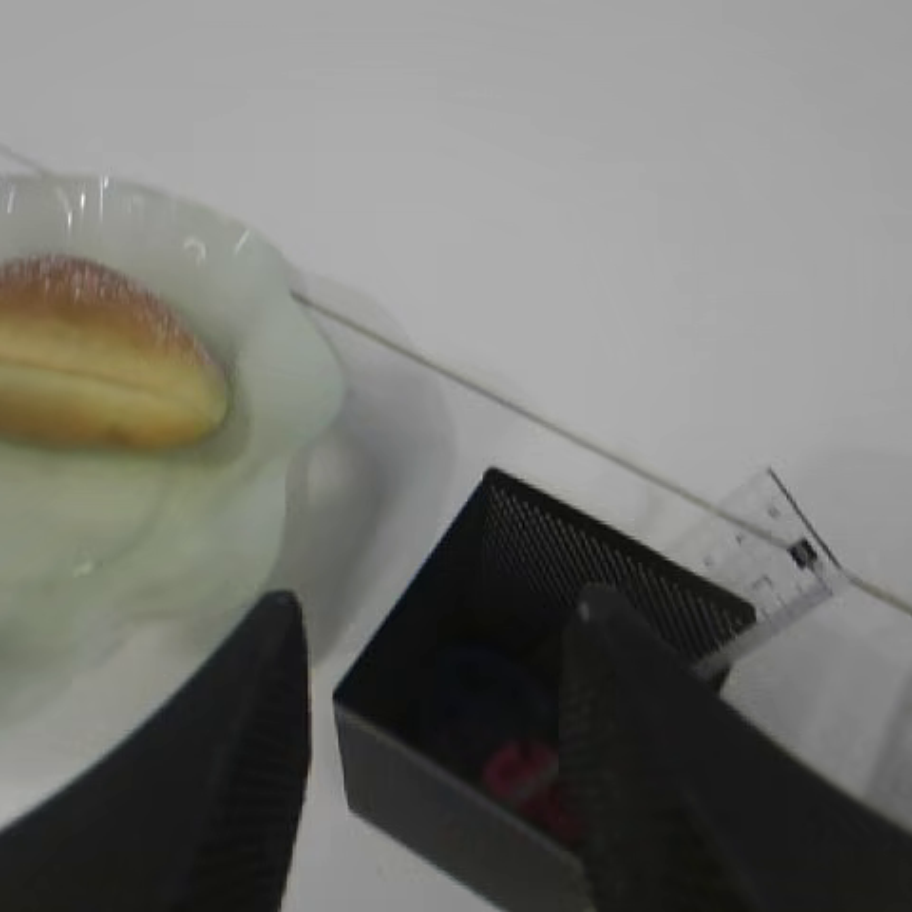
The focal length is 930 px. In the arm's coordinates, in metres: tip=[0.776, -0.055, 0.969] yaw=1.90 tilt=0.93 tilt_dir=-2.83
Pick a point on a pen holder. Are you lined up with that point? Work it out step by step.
Pen holder: at (456, 800)
Where the gripper would land, going straight down: (412, 740)
Error right in the picture ≈ 0.010 m
Error up in the picture ≈ -0.010 m
Picture right, in the arm's axes = (cos(yaw), sin(yaw)) = (cos(1.90), sin(1.90)) = (-0.323, 0.946)
Picture up, in the arm's axes = (-sin(yaw), cos(yaw)) = (-0.946, -0.323)
Move = error right × picture right + error up × picture up = 0.010 × (-0.323, 0.946) + (-0.010) × (-0.946, -0.323) = (0.006, 0.013) m
Target = tip + move = (0.776, -0.055) + (0.006, 0.013) = (0.782, -0.042) m
Length of the move = √(0.006² + 0.013²) = 0.014 m
Lined up (within 0.02 m)? 0.014 < 0.02, so yes
